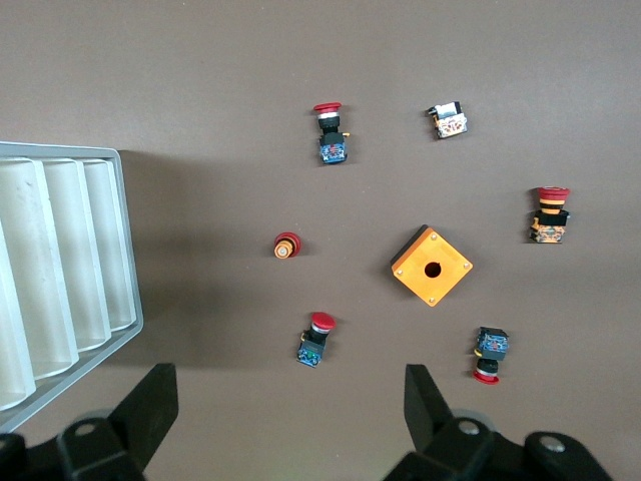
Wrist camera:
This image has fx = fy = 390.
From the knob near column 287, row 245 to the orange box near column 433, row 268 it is 20 cm.
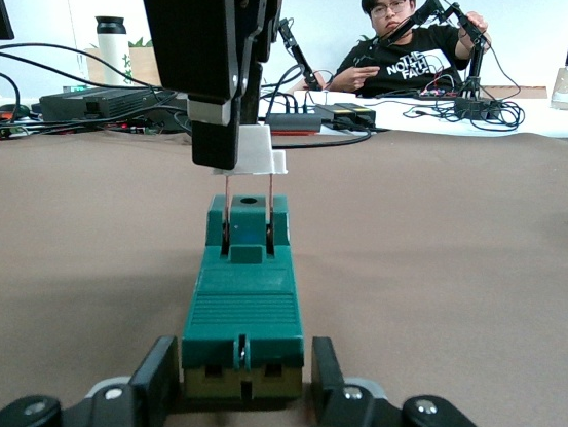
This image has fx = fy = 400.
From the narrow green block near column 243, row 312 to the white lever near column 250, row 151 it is 10 cm.
